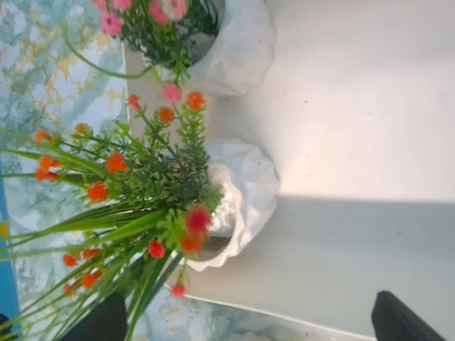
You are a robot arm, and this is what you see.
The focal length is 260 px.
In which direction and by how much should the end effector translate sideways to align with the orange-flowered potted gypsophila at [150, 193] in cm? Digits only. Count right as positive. -5.2
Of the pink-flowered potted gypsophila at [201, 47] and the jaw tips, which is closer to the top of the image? the pink-flowered potted gypsophila at [201, 47]
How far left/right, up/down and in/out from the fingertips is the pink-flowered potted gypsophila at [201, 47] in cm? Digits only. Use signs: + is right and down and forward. (-2.9, -7.4, 12.9)
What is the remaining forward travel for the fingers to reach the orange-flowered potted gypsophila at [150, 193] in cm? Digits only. 5.7
